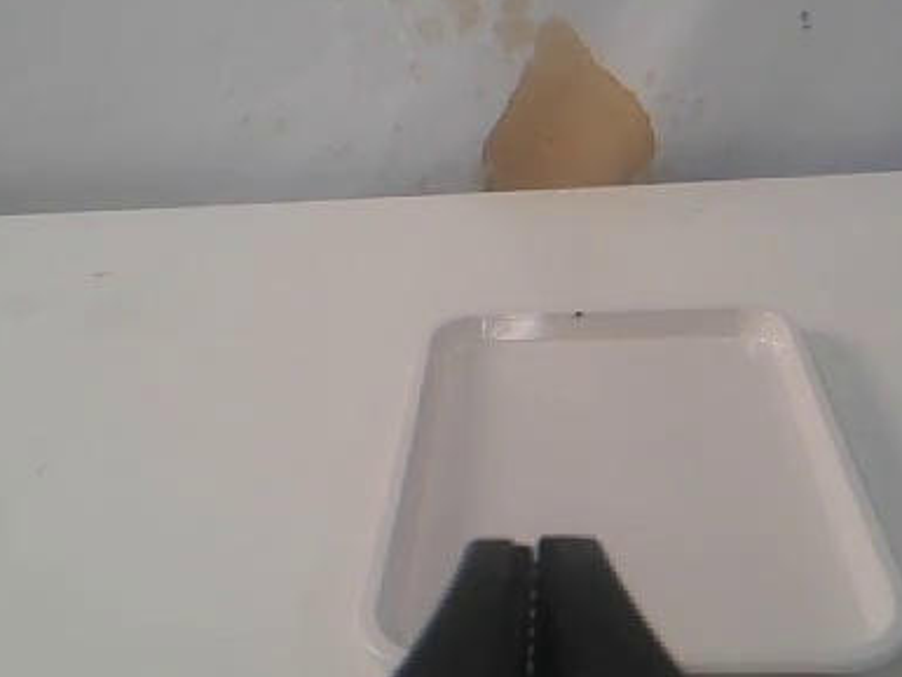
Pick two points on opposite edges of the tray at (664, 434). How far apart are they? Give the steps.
Real span: about 17.2 cm
Opposite edges: (394, 489), (861, 489)
Span in pixels = 861 - 394 = 467 px
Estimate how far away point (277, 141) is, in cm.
73.4
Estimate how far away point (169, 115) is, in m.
0.724
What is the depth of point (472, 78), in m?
0.714
